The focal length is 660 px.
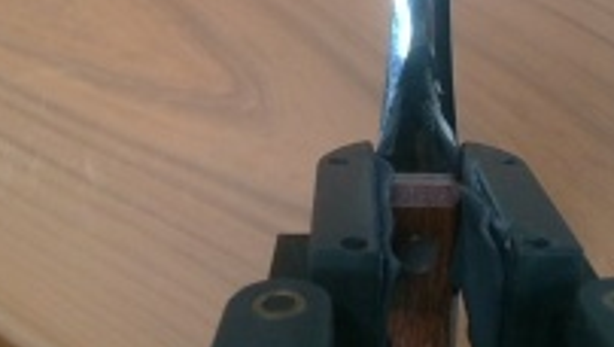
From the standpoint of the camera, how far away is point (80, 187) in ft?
0.728

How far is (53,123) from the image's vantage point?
223 millimetres

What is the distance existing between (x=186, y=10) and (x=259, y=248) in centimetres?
7.6

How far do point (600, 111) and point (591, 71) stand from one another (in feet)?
0.036

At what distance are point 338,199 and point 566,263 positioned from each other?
1.15 inches

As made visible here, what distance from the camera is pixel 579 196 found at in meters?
0.176

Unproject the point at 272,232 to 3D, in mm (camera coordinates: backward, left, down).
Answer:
(-205, 10, 18)

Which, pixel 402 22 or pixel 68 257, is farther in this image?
pixel 68 257

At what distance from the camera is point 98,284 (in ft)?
0.732

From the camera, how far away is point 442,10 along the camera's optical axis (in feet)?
0.298

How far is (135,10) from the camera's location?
0.211m

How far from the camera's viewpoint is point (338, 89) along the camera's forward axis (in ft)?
0.639

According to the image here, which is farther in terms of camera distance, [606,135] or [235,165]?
[235,165]

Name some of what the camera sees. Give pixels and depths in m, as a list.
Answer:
- tray (53, 22): 0.219 m
- fork (420, 22): 0.091 m

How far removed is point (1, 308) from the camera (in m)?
0.234

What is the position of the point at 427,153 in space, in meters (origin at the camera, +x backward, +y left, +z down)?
(-0.097, -0.018, -0.003)

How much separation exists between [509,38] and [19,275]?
0.578ft

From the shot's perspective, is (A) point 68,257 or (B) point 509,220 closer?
(B) point 509,220
